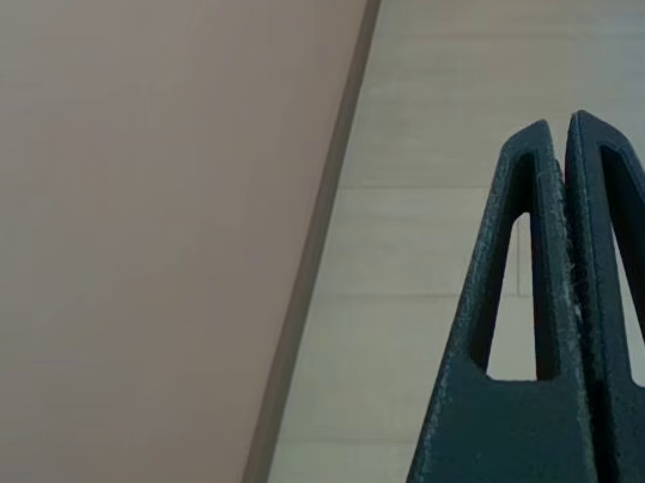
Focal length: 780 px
1. Q: distance between the spot at [501, 12] and the spot at [6, 454]? Answer in inches. Tell me briefly.
About 45.4in apart.
2. How far is it from the spot at [233, 303] over to the spot at [413, 355]? Answer in inches. Tell me briefly.
roughly 9.5in
3. I need to know which of the spot at [233, 303] and the spot at [4, 199] is farther from the camera. Tell me briefly.
The spot at [233, 303] is more distant.
4. Depth reading at the spot at [6, 454]? Answer in inches. Tell me briefly.
Around 18.9in.
5. Depth of the spot at [287, 52] from the viewer? Answer in inches. Tell me briefly.
37.7in from the camera.
6. Tell me the distance from the camera to the spot at [464, 228]. Answer in inches. Tell me briefly.
41.1in, roughly.
7. Tell me how far into the scene the spot at [501, 12] sits, measured from the camera. Answer in inches. Tell me briefly.
Maybe 54.2in.
